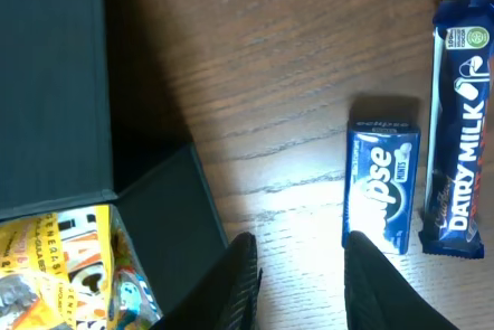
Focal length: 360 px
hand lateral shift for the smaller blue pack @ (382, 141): right by 4.5 cm
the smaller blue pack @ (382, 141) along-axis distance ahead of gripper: 10.1 cm
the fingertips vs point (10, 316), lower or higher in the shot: higher
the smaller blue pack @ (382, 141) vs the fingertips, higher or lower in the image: higher
